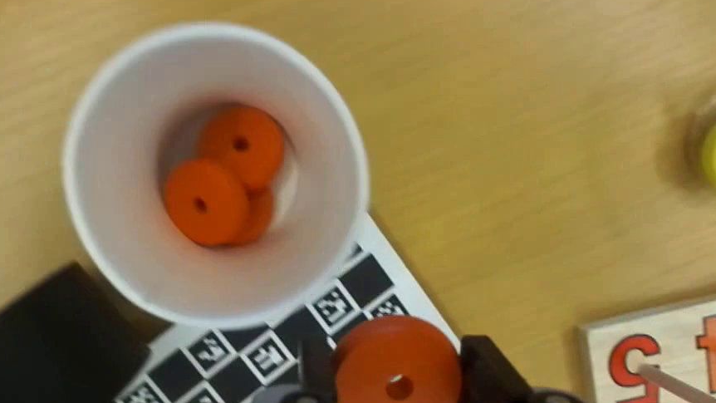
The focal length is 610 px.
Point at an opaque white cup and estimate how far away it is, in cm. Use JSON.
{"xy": [197, 66], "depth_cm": 20.0}
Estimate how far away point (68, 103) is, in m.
0.277
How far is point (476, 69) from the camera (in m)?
0.279
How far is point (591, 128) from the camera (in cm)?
28.7
